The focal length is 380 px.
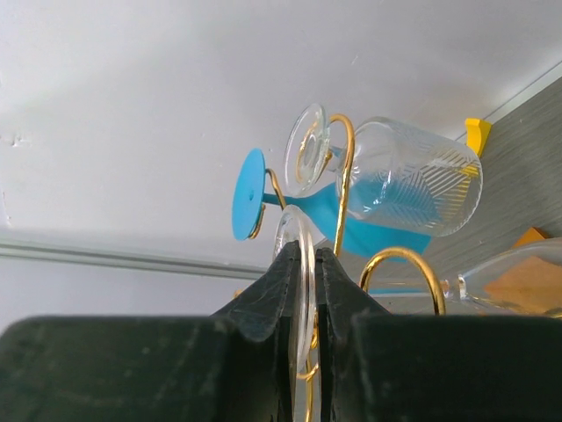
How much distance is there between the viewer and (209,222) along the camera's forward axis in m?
0.779

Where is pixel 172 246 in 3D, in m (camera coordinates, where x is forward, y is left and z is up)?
(0.873, 0.240, -0.079)

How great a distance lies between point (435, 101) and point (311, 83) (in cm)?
17.3

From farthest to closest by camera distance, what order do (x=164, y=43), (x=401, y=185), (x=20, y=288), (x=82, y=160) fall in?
(x=20, y=288) → (x=82, y=160) → (x=164, y=43) → (x=401, y=185)

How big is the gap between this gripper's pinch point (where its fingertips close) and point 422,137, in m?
0.134

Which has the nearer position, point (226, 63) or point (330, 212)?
point (330, 212)

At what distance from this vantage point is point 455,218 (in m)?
0.245

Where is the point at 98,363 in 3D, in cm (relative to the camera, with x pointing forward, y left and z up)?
(3.3, 1.5, -1.3)

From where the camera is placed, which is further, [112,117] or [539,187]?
[112,117]

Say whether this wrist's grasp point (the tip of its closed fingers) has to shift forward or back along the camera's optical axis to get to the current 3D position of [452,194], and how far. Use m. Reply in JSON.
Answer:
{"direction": "forward", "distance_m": 0.087}

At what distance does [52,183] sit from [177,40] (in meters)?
0.371

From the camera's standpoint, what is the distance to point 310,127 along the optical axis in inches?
8.91

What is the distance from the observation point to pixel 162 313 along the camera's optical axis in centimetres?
89.6

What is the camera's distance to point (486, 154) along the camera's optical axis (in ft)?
1.626

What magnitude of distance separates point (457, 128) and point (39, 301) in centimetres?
84.8

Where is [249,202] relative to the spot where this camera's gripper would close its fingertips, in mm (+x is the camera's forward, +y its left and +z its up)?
(158, 35, 24)

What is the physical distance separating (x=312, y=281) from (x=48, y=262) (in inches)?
35.28

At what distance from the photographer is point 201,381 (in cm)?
3.2

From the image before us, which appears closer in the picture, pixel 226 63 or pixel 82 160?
pixel 226 63

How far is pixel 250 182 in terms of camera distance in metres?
0.314

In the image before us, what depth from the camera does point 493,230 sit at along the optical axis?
0.465 m

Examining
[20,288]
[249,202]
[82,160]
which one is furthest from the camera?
[20,288]

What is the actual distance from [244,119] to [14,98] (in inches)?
10.78

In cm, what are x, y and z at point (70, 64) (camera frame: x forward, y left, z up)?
(43.9, 23.1, 16.2)

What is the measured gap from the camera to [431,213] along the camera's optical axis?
0.787 ft

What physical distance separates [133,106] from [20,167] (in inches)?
9.44

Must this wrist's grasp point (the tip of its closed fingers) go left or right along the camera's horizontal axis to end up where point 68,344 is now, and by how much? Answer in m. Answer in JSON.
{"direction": "left", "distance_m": 0.029}
